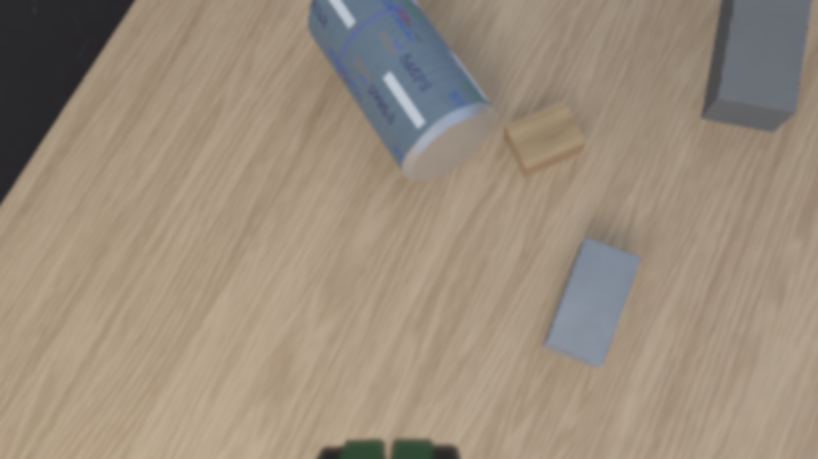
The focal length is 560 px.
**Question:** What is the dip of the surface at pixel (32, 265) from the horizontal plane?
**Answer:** About 0°

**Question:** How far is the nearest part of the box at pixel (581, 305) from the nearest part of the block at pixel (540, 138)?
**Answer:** About 2.2 inches

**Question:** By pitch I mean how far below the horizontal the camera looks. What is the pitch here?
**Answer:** About 72°

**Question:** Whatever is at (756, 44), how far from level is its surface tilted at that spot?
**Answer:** About 0°

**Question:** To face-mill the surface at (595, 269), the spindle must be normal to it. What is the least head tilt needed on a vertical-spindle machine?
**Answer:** About 0°

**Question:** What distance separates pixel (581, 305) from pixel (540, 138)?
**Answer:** About 4.3 inches

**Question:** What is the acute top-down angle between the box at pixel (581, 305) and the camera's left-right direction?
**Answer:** About 67°

